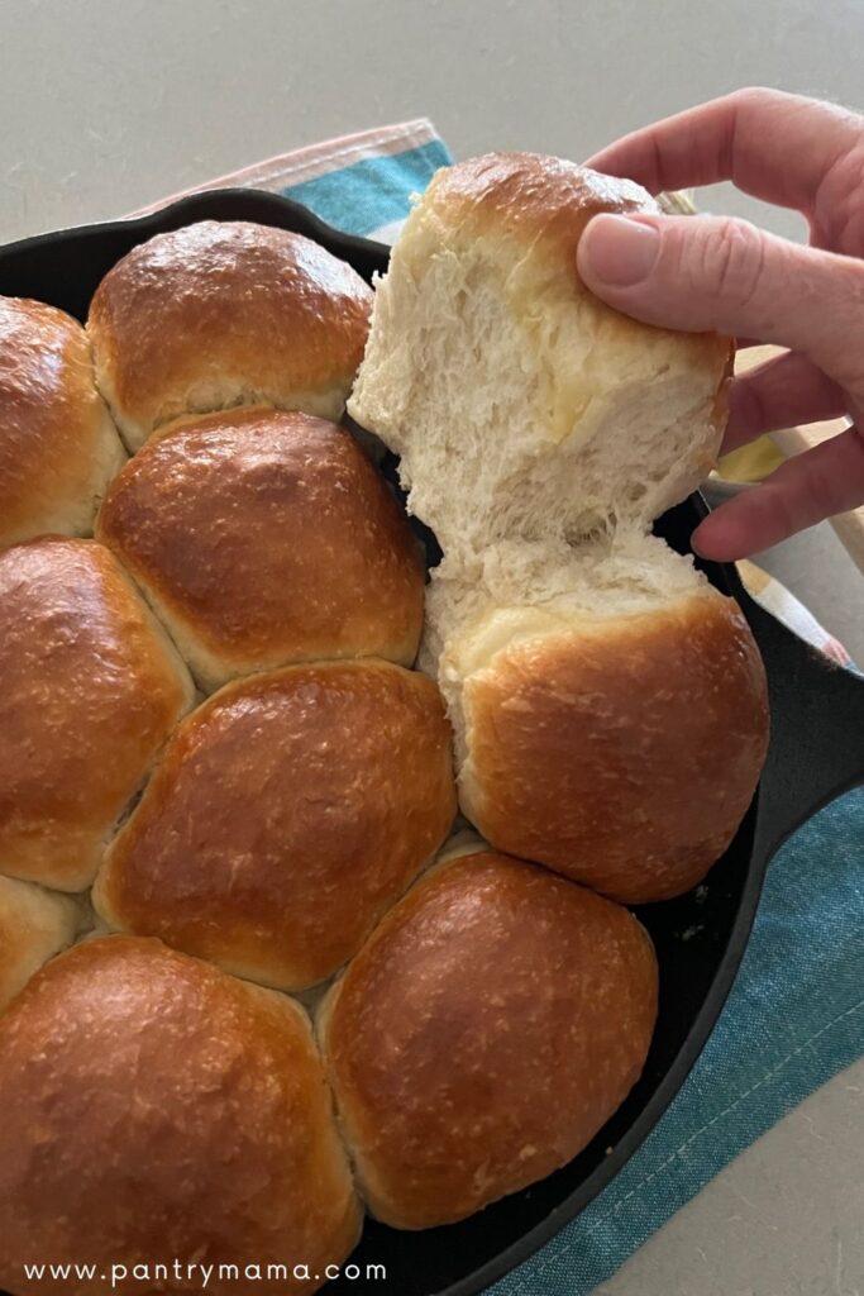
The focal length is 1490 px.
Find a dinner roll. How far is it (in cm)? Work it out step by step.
Pixel: (528, 363)
Endpoints: (438, 172), (605, 523)
Size in pixels = √((605 - 438)² + (523 - 172)²) = 389 px
Real size ≈ 7.2 cm
Distance from the camera = focal length × real size / size in pixels = 1490 × 7.2 / 389 = 27.6 cm
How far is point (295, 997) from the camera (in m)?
0.282
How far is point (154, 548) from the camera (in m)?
0.282
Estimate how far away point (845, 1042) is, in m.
0.349
